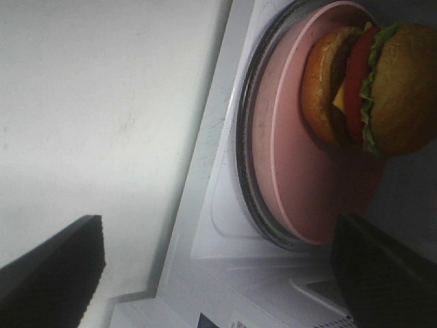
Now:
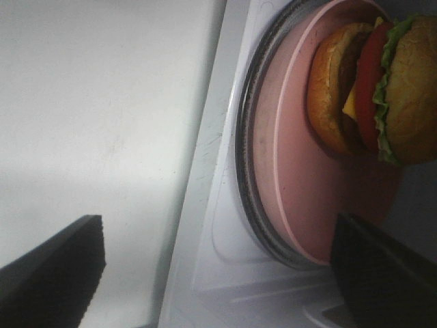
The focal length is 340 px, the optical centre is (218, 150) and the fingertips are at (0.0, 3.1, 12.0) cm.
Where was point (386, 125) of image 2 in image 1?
[370, 118]
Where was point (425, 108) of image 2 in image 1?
[404, 105]
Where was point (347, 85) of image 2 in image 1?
[338, 80]
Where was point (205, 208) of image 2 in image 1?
[207, 185]
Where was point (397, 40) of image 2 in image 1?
[382, 43]
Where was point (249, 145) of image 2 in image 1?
[248, 130]
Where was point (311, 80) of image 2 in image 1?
[305, 75]
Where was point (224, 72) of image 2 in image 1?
[229, 62]
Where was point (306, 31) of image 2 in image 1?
[304, 30]
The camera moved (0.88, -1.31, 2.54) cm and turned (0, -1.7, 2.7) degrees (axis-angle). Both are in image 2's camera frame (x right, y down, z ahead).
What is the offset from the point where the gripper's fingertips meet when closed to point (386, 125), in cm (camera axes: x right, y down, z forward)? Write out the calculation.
Same point in image 1: (370, 118)
Lens distortion: small
Corrected for the turn = (370, 118) rotated by (0, 1.7, -2.7) degrees = (381, 110)
Parallax in y = 110 - 125 = -15 px
Pixels from centre = 110 - 150 = -40 px
Depth = (focal length × move down - pixels from centre × move ahead) / parallax = (340 × (-1.31) - (-40) × 2.54) / (-15) = (-445.4 - (-101.6)) / (-15) = -343.8 / (-15) = 22.9 cm
Right of the camera = (x - centre x) × depth / focal length = (386 - 218) × 22.9 / 340 = 11.3 cm
Down from the camera = (y - centre y) × depth / focal length = (125 - 150) × 22.9 / 340 = -1.7 cm
Offset = (right, down, depth) - fingertips = (11.3, -1.7, 22.9) - (0.0, 3.1, 12.0) = (11.3, -4.8, 10.9) cm
Between the fingers? no
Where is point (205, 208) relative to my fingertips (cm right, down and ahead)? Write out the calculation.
Same point in image 1: (207, 185)
Lens distortion: small
Corrected for the turn = (207, 185) rotated by (0, 1.7, -2.7) degrees = (219, 185)
Parallax in y = 185 - 208 = -23 px
Pixels from centre = 185 - 150 = 35 px
Depth = (focal length × move down - pixels from centre × move ahead) / parallax = (340 × (-1.31) - 35 × 2.54) / (-23) = (-445.4 - 88.9) / (-23) = -534.3 / (-23) = 23.2 cm
Right of the camera = (x - centre x) × depth / focal length = (205 - 218) × 23.2 / 340 = -0.9 cm
Down from the camera = (y - centre y) × depth / focal length = (208 - 150) × 23.2 / 340 = 4.0 cm
Offset = (right, down, depth) - fingertips = (-0.9, 4.0, 23.2) - (0.0, 3.1, 12.0) = (-0.9, 0.9, 11.2) cm
Between the fingers? no
